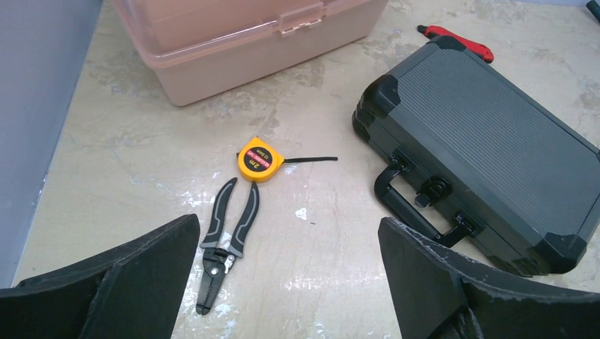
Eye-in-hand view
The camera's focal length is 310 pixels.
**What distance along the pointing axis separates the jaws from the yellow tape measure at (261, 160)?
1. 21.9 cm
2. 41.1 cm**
1. 21.9 cm

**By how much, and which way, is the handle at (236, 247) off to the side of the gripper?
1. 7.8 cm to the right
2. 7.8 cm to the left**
2. 7.8 cm to the left

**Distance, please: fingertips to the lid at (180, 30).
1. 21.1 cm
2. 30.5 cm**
2. 30.5 cm

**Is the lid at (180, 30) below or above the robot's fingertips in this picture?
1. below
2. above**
2. above

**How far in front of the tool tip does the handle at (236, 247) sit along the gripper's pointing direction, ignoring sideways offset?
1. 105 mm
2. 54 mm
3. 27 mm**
1. 105 mm

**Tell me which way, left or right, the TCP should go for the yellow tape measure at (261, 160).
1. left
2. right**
1. left

